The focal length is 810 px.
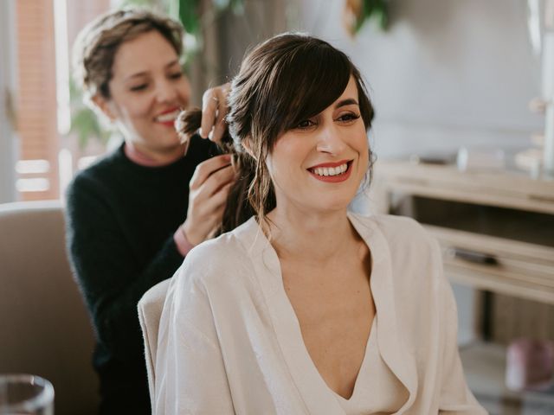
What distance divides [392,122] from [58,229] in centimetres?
161

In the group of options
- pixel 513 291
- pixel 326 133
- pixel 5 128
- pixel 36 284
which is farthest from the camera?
pixel 5 128

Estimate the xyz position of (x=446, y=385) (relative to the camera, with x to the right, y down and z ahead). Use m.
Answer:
(0.29, 0.30, 1.37)

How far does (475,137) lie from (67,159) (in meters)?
1.83

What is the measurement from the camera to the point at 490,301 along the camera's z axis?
2.89 meters

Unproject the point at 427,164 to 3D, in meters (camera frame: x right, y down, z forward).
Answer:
(0.44, -0.13, 2.36)

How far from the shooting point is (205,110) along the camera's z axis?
141 centimetres

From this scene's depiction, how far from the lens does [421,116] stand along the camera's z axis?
9.70 feet

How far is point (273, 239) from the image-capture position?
136 centimetres

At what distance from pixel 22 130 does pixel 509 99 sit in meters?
2.02

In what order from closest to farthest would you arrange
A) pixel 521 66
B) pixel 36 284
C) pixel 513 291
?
pixel 36 284
pixel 513 291
pixel 521 66

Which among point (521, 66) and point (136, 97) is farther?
point (521, 66)

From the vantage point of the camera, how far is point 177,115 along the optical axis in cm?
174

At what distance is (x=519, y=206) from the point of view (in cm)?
214

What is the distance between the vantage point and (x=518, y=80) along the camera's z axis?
2.66 meters

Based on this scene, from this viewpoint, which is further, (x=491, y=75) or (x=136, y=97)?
(x=491, y=75)

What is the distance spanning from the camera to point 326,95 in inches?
49.1

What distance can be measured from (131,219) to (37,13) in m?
1.98

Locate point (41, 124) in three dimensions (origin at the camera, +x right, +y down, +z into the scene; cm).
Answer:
(-102, -36, 350)

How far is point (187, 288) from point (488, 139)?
1756mm

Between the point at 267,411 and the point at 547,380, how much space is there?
4.50 ft

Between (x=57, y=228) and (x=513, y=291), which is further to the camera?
(x=513, y=291)

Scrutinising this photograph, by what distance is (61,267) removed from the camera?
1.77m
